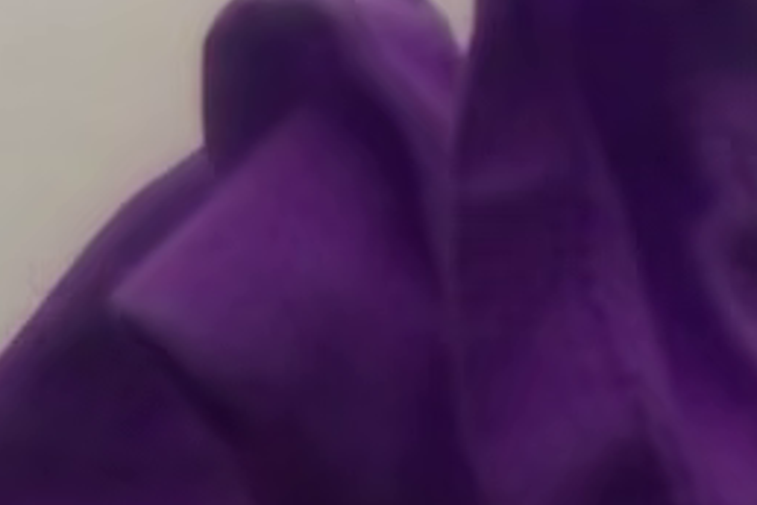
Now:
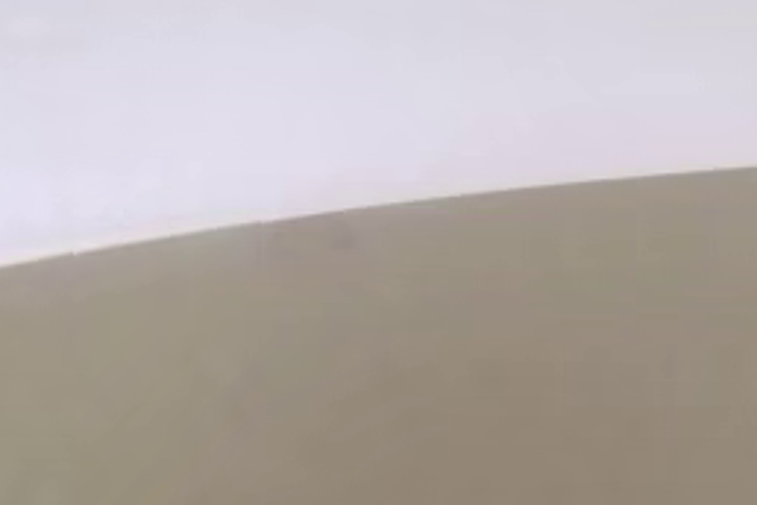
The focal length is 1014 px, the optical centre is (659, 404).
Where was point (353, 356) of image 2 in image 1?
out of view
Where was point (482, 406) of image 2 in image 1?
out of view
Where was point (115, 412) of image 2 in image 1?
out of view
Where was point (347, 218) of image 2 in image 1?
out of view
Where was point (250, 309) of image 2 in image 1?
out of view
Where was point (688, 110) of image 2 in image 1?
out of view
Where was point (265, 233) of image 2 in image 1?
out of view
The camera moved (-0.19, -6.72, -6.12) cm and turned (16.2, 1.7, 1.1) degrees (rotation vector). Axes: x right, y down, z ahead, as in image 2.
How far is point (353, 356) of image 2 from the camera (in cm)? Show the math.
Match in image 1: out of view, so can't triangulate
Depth by eye ≈ 41.3 cm
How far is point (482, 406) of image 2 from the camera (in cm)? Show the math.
Match in image 1: out of view, so can't triangulate
Depth by eye ≈ 43.0 cm
